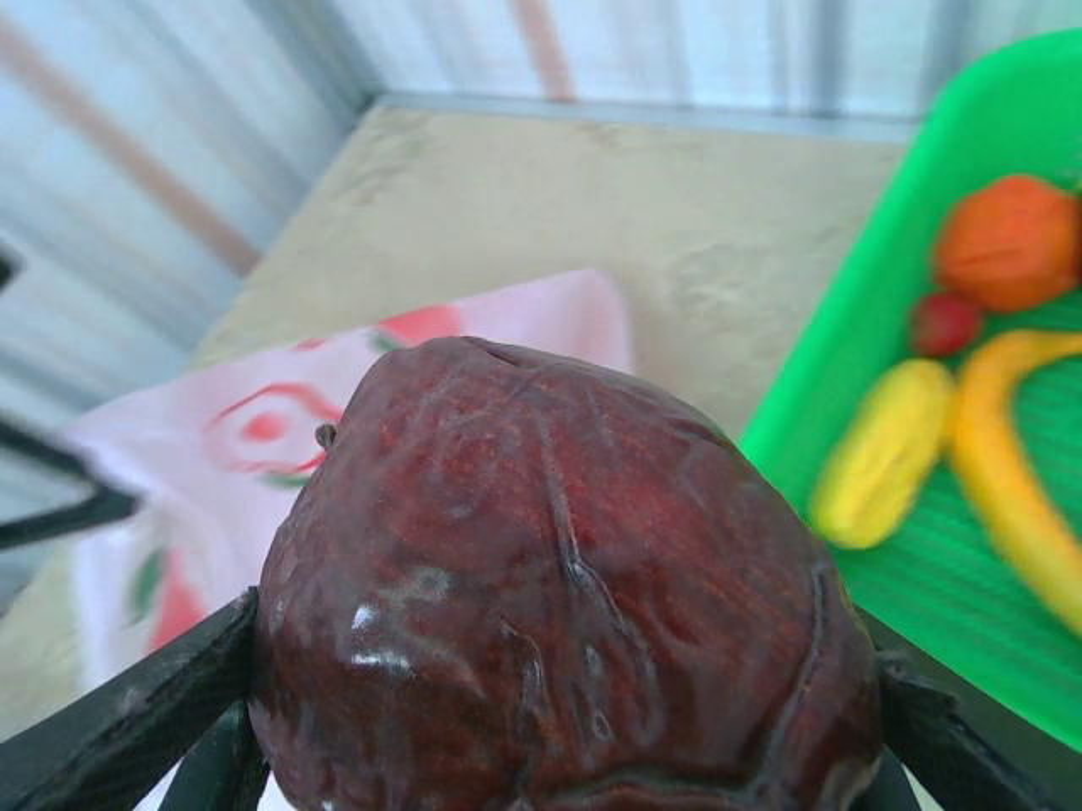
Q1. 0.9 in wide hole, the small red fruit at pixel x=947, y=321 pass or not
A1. No.

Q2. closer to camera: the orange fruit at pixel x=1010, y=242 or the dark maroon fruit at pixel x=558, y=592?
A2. Between the orange fruit at pixel x=1010, y=242 and the dark maroon fruit at pixel x=558, y=592, the one that comes first in depth is the dark maroon fruit.

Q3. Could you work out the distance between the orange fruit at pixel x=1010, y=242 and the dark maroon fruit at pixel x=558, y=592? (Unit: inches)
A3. The vector from the orange fruit at pixel x=1010, y=242 to the dark maroon fruit at pixel x=558, y=592 has a length of 15.8 in.

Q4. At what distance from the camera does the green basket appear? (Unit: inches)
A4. The distance between the lens and the green basket is 14.0 in.

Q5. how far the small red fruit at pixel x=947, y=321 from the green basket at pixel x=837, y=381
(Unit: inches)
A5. A string stretched from the small red fruit at pixel x=947, y=321 to the green basket would measure 3.6 in.

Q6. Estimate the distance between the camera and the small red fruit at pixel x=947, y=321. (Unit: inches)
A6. The small red fruit at pixel x=947, y=321 is at a depth of 15.2 in.

